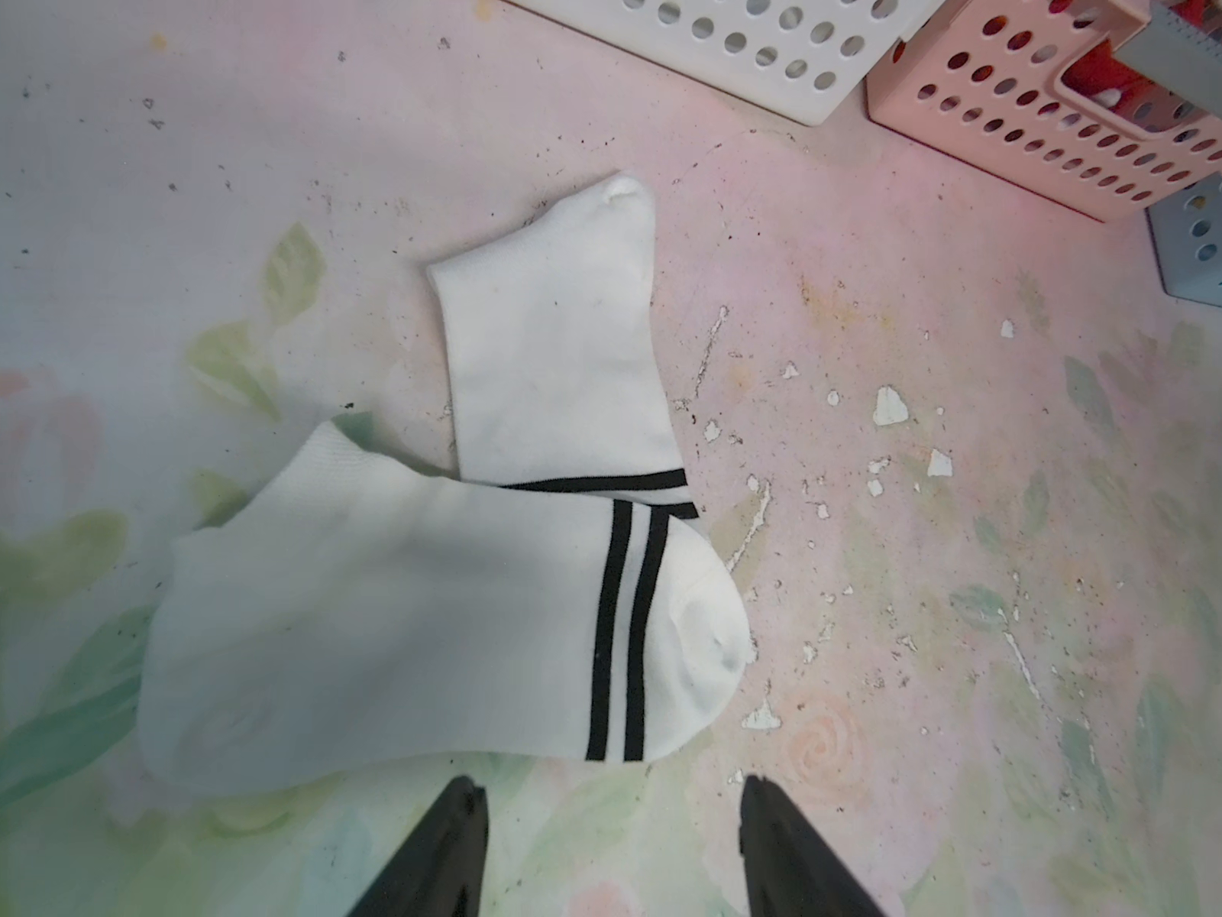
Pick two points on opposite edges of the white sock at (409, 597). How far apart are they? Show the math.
Physical size ≈ 16.5 cm
Endpoints: (154, 619), (724, 571)
Apparent size = √((724 - 154)² + (619 - 571)²) = 572 px
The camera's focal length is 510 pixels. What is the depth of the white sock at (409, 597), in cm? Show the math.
Depth = focal length · physical size / apparent size = 510 · 16.5 / 572 = 14.7 cm
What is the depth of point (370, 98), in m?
0.175
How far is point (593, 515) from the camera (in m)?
0.169
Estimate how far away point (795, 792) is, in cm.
18.6
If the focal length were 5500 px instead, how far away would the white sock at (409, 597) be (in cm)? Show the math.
Depth = focal length · physical size / apparent size = 5500 · 16.5 / 572 = 158.7 cm
